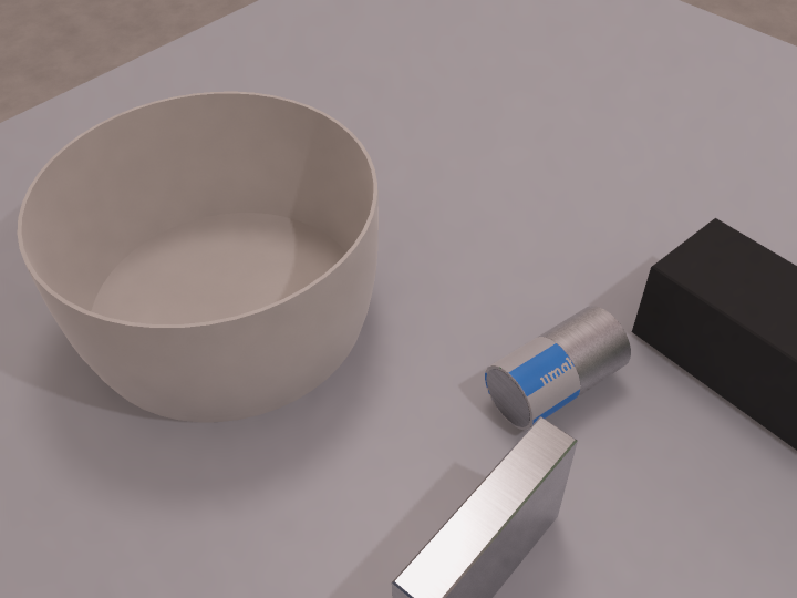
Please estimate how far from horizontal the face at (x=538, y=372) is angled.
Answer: 18°
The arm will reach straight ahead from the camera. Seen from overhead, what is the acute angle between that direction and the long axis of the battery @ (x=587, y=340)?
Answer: 55°
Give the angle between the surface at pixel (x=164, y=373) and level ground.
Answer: 87°
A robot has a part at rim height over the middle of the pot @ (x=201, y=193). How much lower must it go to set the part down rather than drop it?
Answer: 8 centimeters
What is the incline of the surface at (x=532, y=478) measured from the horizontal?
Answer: 1°
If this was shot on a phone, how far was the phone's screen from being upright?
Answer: 48°
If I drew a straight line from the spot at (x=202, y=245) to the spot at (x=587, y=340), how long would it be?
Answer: 22 centimeters
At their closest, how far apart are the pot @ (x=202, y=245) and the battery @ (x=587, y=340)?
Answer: 6 centimeters
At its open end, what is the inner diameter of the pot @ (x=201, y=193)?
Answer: 16 centimeters
